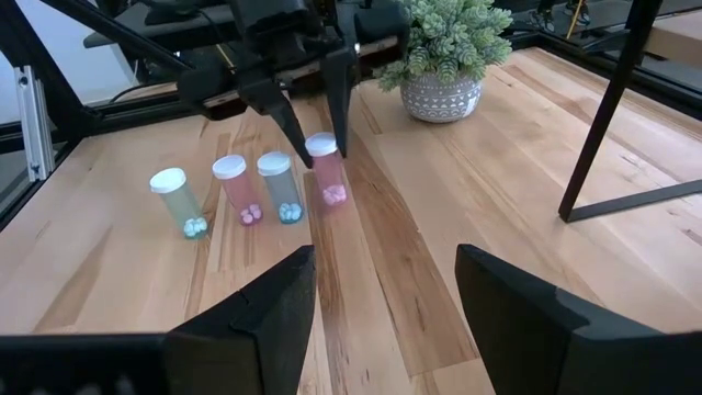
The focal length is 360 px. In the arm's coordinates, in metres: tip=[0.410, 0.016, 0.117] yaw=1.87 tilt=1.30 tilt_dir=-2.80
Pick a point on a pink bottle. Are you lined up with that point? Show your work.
Pink bottle: pixel (327, 180)
Spot straight below the gripper: below the picture
Offset right in the picture ≈ -0.050 m
Offset up in the picture ≈ 0.183 m
Picture right, in the arm's axes = (cos(yaw), sin(yaw)) = (cos(1.87), sin(1.87)) = (-0.295, 0.956)
Picture up, in the arm's axes = (-sin(yaw), cos(yaw)) = (-0.956, -0.295)
Move = offset right × picture right + offset up × picture up = -0.050 × (-0.295, 0.956) + 0.183 × (-0.956, -0.295) = (-0.160, -0.102) m
Target = tip + move = (0.410, 0.016) + (-0.160, -0.102) = (0.250, -0.086) m
Distance to move = √((-0.160)² + (-0.102)²) = 0.190 m
Lined up (within 0.02 m)? 0.190 ≥ 0.02, so no
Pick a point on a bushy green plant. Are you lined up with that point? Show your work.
Bushy green plant: pixel (445, 40)
Spot straight below the gripper: below the picture
Offset right in the picture ≈ 0.071 m
Offset up in the picture ≈ 0.286 m
Picture right, in the arm's axes = (cos(yaw), sin(yaw)) = (cos(1.87), sin(1.87)) = (-0.295, 0.956)
Picture up, in the arm's axes = (-sin(yaw), cos(yaw)) = (-0.956, -0.295)
Move = offset right × picture right + offset up × picture up = 0.071 × (-0.295, 0.956) + 0.286 × (-0.956, -0.295) = (-0.294, -0.016) m
Target = tip + move = (0.410, 0.016) + (-0.294, -0.016) = (0.116, 0.000) m
Distance to move = √((-0.294)² + (-0.016)²) = 0.294 m
Lined up (within 0.02 m)? 0.294 ≥ 0.02, so no
